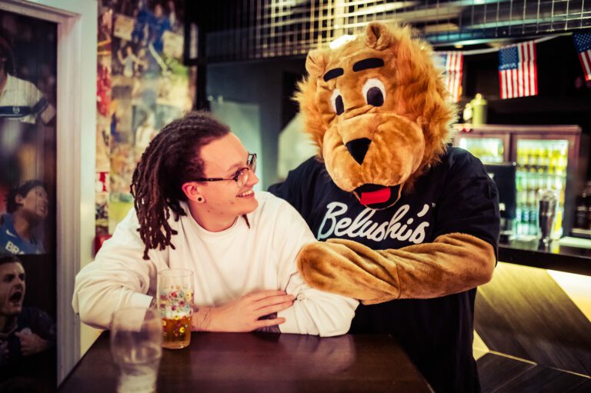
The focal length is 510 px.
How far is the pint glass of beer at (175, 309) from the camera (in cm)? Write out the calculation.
Opposite edges: (175, 269), (175, 349)
Actual size ≈ 22.4 cm
Size in pixels = 349 - 269 = 80 px
Distance = focal length · actual size / size in pixels = 510 · 22.4 / 80 = 142.8 cm
